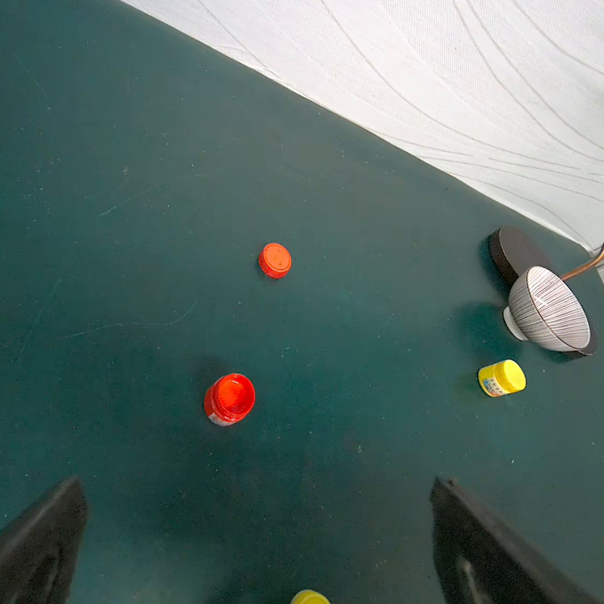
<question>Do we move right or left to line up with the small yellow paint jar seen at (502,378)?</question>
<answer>Confirmed: right.</answer>
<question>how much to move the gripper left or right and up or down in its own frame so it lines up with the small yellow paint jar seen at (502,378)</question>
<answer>Move the gripper 271 mm right and 167 mm down.</answer>
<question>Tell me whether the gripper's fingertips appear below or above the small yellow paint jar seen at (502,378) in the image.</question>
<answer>In the image, the gripper's fingertips are below the small yellow paint jar seen at (502,378).</answer>
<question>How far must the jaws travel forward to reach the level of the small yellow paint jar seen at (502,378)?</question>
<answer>It's 259 mm.</answer>
